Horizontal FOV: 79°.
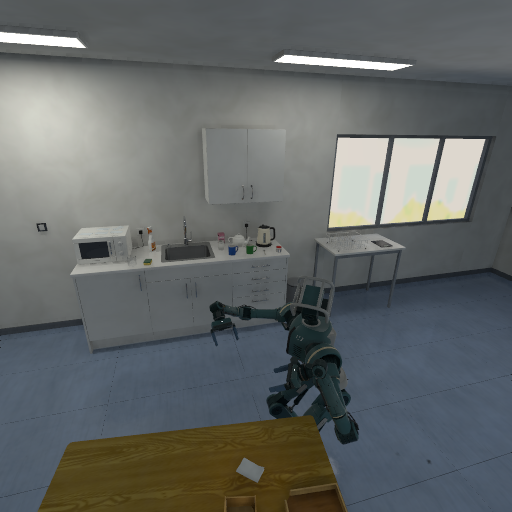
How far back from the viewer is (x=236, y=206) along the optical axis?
357.7cm

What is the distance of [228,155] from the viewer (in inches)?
119.03

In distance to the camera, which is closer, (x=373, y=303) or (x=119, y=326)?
(x=119, y=326)

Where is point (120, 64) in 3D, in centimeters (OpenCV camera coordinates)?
(-123.0, -173.8, 280.2)

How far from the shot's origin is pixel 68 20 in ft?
5.84

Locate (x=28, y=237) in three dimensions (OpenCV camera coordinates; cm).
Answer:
(-230.1, -18.7, 312.3)

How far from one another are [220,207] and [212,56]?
1.46m

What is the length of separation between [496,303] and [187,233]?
419.1 centimetres

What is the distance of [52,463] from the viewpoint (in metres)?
2.11

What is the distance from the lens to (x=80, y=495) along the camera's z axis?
1.25 meters

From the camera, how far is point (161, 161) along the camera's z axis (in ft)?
10.46

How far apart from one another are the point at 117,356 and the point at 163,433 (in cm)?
186.3

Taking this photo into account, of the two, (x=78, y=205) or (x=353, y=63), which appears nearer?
(x=353, y=63)

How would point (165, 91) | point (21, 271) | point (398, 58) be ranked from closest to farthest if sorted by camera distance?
point (398, 58)
point (165, 91)
point (21, 271)

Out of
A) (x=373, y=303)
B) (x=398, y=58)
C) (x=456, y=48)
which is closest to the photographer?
(x=456, y=48)

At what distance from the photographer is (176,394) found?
8.774 ft

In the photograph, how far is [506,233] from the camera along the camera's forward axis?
190.35 inches

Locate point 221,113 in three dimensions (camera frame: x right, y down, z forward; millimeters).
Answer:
(-355, -1464, 3173)

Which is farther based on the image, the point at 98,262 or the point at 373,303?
the point at 373,303

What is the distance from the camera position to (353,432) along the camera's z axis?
4.119ft

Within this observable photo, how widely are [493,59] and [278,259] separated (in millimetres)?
2520

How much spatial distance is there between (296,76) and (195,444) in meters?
3.37

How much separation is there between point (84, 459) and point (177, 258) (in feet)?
7.48
